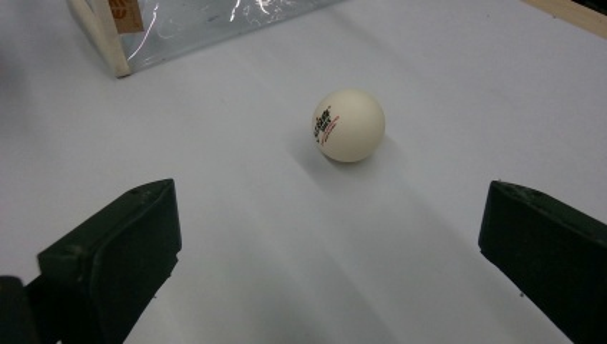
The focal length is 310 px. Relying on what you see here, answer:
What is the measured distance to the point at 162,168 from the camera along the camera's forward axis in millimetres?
176

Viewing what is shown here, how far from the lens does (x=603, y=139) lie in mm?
195

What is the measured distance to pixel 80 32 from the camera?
9.86 inches

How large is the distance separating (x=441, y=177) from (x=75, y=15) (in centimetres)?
31.6

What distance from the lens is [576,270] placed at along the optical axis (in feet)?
0.21

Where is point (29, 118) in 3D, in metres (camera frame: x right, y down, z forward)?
(-0.173, -0.034, 0.196)

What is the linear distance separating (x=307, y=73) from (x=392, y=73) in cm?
6.3

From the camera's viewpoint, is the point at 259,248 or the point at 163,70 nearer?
the point at 259,248

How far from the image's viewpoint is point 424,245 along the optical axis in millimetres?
152

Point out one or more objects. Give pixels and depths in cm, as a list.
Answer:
- white table (215,108): 20.4 cm

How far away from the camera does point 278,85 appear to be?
0.718ft

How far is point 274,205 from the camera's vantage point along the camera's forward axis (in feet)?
0.54

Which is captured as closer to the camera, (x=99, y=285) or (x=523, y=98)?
(x=99, y=285)

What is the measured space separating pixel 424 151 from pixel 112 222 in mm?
168

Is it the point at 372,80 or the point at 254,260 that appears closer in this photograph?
the point at 254,260

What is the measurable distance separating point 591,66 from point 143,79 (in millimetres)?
335

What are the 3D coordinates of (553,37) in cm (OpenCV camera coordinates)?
(21.1, -11.2, 26.0)

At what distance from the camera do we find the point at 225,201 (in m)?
0.16
